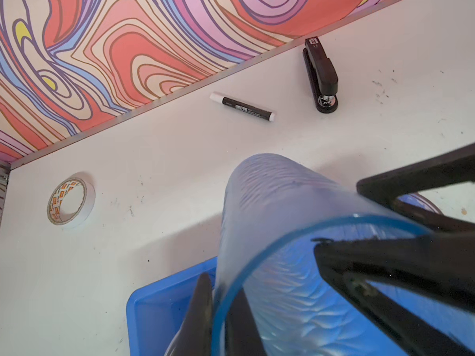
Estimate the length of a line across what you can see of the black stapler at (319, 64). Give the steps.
True size ~ 14.6 cm
Edge pixels: (313, 37), (331, 111)
Apparent size = sqrt((331 - 313)**2 + (111 - 37)**2) = 76 px
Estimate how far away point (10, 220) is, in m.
0.568
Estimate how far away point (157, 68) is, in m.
0.576
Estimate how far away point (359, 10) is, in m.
0.583
